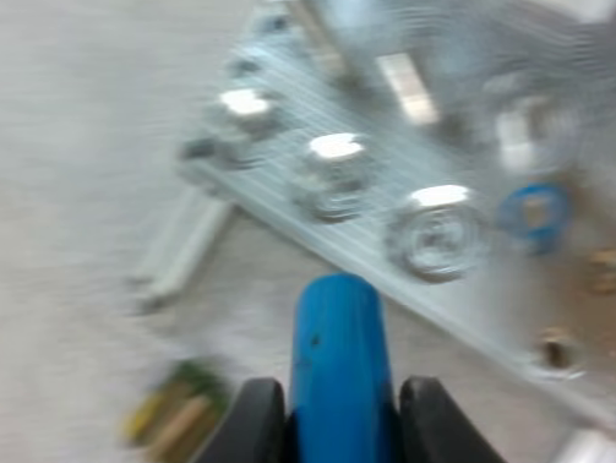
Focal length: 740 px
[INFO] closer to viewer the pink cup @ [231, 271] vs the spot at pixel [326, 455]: Not in frame
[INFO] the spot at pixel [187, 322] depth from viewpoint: 40.1 cm
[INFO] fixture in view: True
